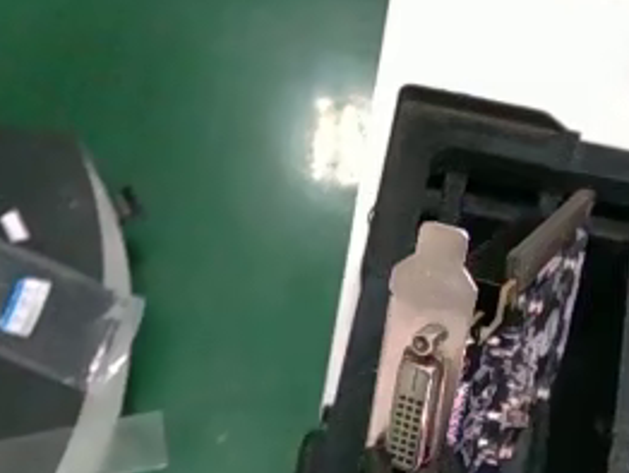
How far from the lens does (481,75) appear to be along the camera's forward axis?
0.554m

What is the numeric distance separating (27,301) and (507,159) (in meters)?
0.692

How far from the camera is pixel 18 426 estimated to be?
92.2 cm

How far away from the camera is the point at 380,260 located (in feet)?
1.162

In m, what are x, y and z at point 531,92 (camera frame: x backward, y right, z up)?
(-0.551, 0.129, 0.086)

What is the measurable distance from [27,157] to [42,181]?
0.112 feet

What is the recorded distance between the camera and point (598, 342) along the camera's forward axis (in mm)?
405

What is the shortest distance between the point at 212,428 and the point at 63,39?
0.600 metres

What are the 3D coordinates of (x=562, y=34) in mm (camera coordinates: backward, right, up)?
(-563, 153, 124)

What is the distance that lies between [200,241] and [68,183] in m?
0.276

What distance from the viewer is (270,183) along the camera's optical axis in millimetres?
1285

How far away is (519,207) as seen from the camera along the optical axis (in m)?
0.393

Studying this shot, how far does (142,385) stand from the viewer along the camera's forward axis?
3.906 feet

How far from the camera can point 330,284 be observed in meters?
1.237

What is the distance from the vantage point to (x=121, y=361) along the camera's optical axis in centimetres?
97.2

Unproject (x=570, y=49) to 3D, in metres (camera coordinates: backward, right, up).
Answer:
(-0.560, 0.156, 0.114)

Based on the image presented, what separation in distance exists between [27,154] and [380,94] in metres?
0.585

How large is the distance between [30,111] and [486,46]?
0.913 metres
